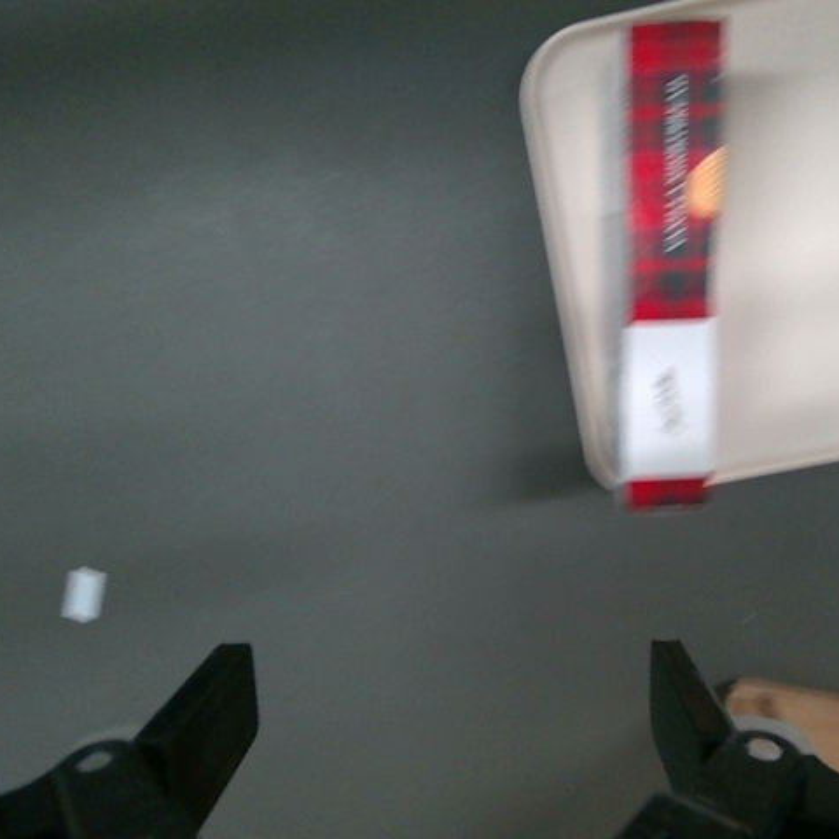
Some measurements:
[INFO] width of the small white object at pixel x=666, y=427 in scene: 4.8 centimeters
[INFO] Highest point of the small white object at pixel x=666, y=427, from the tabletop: 8.1 centimeters
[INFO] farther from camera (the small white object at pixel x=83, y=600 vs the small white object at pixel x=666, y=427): the small white object at pixel x=83, y=600
